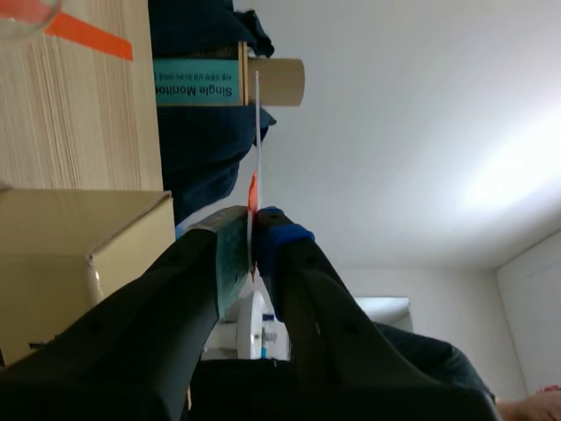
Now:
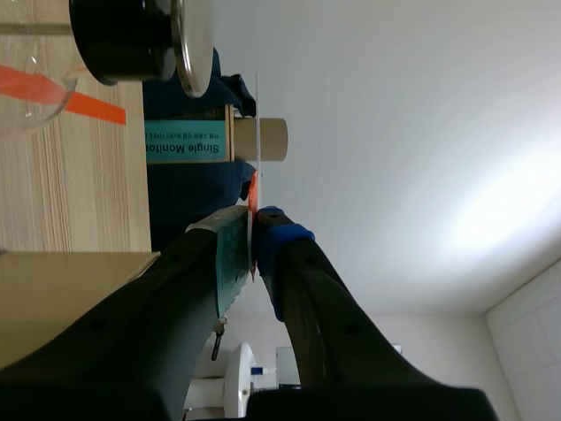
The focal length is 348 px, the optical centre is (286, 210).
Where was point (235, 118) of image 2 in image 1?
[249, 59]
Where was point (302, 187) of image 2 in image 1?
[316, 138]
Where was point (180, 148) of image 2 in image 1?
[191, 90]
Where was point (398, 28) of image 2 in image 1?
out of view
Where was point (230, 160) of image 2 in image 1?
[244, 104]
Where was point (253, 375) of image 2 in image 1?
[265, 321]
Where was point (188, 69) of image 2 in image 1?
moved
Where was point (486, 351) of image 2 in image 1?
[492, 306]
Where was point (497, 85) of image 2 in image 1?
[537, 25]
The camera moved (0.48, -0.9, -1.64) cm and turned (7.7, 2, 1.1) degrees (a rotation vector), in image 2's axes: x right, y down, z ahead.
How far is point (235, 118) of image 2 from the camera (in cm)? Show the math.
In image 1: (249, 59)
Lens distortion: small
Without the rotation = (249, 59) rotated by (-7.7, -2, -1.1) degrees = (236, 112)
Parallax in y = 112 - 118 = -6 px, too small to triangulate
Depth by eye ≈ 61.3 cm
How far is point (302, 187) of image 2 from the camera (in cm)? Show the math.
In image 1: (316, 138)
Lens distortion: small
Without the rotation = (316, 138) rotated by (-7.7, -2, -1.1) degrees = (302, 185)
Parallax in y = 185 - 187 = -2 px, too small to triangulate
Depth by eye ≈ 139.8 cm
